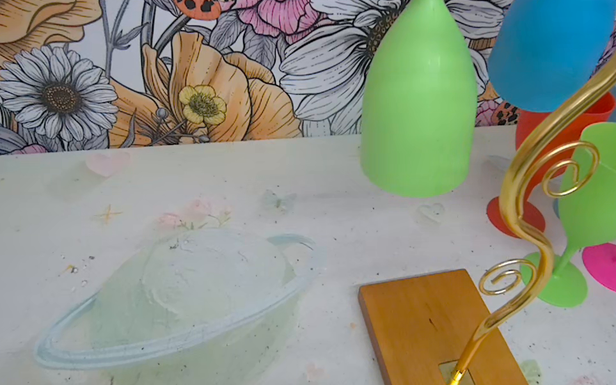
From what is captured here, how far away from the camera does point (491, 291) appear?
0.442m

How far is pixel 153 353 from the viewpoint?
0.394 metres

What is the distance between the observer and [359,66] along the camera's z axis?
0.621m

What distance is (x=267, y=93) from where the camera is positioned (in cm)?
62.7

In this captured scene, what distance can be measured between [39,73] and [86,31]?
0.257ft

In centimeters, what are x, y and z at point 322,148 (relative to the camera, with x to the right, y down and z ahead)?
(2.3, -5.7, 63.1)

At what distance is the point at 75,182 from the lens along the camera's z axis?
56.3 cm

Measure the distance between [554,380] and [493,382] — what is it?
0.073 metres

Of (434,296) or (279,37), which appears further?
(279,37)

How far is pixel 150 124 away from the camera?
63.0cm

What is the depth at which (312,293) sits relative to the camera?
44.3 cm

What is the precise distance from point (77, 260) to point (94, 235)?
0.036 metres

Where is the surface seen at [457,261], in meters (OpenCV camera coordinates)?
(0.173, 0.075, 0.476)

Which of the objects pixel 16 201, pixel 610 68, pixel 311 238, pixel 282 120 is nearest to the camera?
pixel 610 68

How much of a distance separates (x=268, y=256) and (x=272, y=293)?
0.161 ft

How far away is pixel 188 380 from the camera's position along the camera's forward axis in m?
0.376

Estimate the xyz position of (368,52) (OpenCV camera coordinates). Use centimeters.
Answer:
(8.7, -17.7, 61.0)

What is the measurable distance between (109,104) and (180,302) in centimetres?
29.7

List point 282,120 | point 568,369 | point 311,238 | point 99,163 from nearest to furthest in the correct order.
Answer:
1. point 568,369
2. point 311,238
3. point 99,163
4. point 282,120

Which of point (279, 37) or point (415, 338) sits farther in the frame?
point (279, 37)

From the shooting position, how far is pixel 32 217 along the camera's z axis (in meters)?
0.520

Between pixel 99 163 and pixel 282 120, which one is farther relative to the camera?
pixel 282 120

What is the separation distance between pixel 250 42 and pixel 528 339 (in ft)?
1.525
